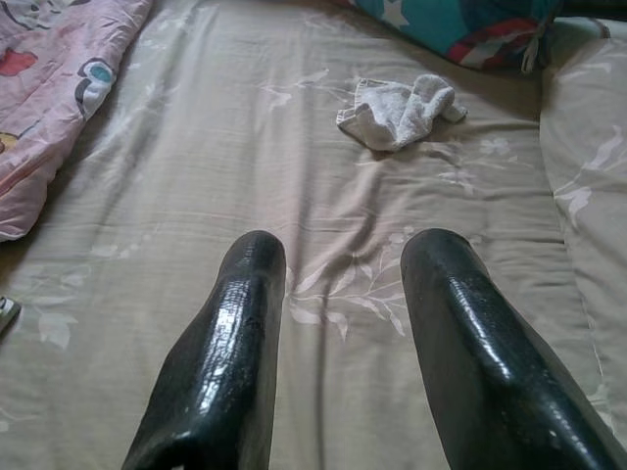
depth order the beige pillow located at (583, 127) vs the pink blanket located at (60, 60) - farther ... the pink blanket
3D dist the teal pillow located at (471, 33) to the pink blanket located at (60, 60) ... 65.3 cm
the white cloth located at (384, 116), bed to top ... 3.8 cm
